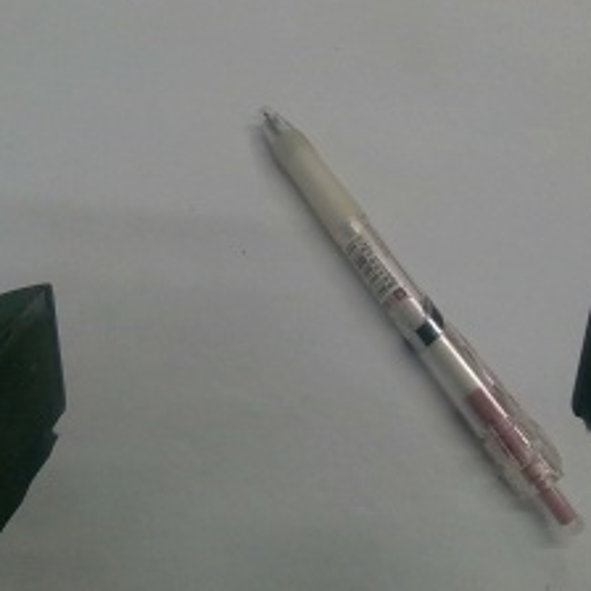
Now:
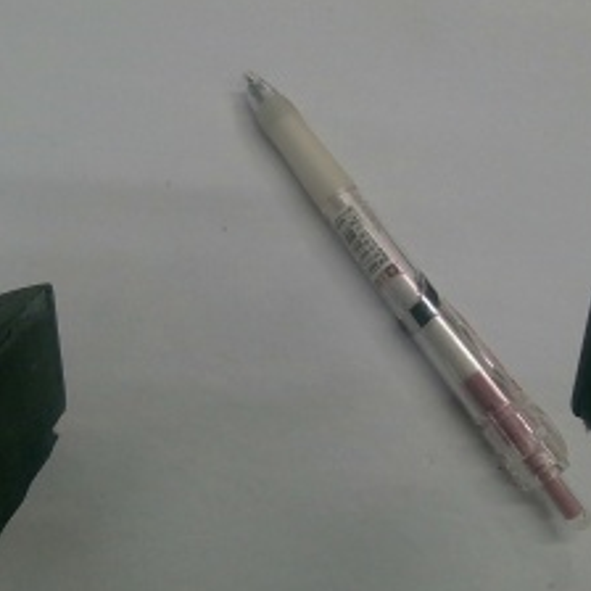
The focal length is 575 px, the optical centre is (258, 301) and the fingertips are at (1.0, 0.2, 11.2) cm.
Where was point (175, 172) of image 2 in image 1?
[197, 199]
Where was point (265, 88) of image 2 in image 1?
[280, 122]
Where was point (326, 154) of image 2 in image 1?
[338, 185]
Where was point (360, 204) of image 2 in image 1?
[369, 232]
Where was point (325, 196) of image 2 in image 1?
[337, 224]
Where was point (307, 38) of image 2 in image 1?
[318, 75]
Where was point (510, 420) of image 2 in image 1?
[509, 433]
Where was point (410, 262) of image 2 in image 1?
[416, 286]
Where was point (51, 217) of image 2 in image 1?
[82, 238]
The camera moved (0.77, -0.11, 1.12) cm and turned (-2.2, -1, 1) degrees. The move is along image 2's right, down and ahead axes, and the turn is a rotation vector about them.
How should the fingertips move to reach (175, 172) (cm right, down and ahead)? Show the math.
Match in image 1: (197, 199)
Lens distortion: small
Corrected for the turn = (197, 199) rotated by (2.2, 1, -1) degrees = (205, 177)
Shift in x = 205 − 175 = 30 px
Pixels from centre = 205 − 258 = -53 px
Depth = (focal length × move right − pixels from centre × move ahead) / shift = (575 × 0.77 − (-53) × 1.12) / 30 = (442.75 − (-59.36)) / 30 = 502.11 / 30 = 16.7 cm
Right of the camera = (x − centre x) × depth / focal length = (175 − 258) × 16.7 / 575 = -2.4 cm
Down from the camera = (y − centre y) × depth / focal length = (172 − 301) × 16.7 / 575 = -3.7 cm
Offset = (right, down, depth) − fingertips = (-2.4, -3.7, 16.7) − (1.0, 0.2, 11.2) = (-3.4, -3.9, 5.5) cm
Between the fingers? no
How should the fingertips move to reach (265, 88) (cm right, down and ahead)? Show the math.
Match in image 1: (280, 122)
Lens distortion: small
Corrected for the turn = (280, 122) rotated by (2.2, 1, -1) degrees = (287, 97)
Shift in x = 287 − 265 = 22 px
Pixels from centre = 287 − 258 = 29 px
Depth = (focal length × move right − pixels from centre × move ahead) / shift = (575 × 0.77 − 29 × 1.12) / 22 = (442.75 − 32.48) / 22 = 410.27 / 22 = 18.6 cm
Right of the camera = (x − centre x) × depth / focal length = (265 − 258) × 18.6 / 575 = 0.2 cm
Down from the camera = (y − centre y) × depth / focal length = (88 − 301) × 18.6 / 575 = -6.9 cm
Offset = (right, down, depth) − fingertips = (0.2, -6.9, 18.6) − (1.0, 0.2, 11.2) = (-0.8, -7.1, 7.4) cm
Between the fingers? no
